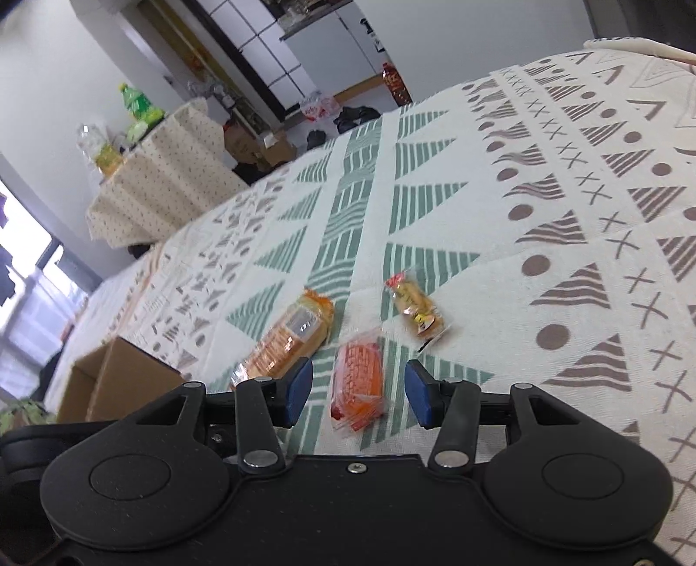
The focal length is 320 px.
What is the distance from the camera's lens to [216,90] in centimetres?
248.3

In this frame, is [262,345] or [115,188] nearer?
[262,345]

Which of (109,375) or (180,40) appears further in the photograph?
(180,40)

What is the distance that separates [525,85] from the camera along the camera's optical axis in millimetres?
286

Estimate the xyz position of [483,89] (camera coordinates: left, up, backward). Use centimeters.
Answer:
(-16.0, 24.7, -33.3)

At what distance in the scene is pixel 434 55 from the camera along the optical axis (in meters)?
1.086

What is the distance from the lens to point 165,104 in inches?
52.85

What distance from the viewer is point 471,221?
0.219m

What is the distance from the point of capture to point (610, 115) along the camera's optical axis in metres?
0.190

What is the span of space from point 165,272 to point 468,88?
2.103 ft

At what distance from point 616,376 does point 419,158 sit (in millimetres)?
271

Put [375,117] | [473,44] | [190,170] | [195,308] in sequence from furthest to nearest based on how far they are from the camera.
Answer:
[375,117] > [473,44] > [190,170] > [195,308]

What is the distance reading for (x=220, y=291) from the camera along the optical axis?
0.372 meters

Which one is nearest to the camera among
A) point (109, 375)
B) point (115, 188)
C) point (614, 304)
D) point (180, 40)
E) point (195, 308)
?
point (614, 304)

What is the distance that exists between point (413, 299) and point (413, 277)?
3.0 cm

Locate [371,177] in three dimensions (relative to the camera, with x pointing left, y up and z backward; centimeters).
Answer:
(-1.6, 11.8, -34.2)

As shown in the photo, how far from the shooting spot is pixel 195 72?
2.436 metres

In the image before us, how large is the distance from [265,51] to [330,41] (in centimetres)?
92.3

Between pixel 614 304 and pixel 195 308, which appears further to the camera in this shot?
pixel 195 308

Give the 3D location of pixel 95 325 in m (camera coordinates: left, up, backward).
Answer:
(0.822, -0.124, -0.766)

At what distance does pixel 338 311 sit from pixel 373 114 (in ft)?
5.572

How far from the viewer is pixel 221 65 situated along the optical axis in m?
2.507

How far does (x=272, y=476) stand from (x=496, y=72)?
1.596 ft
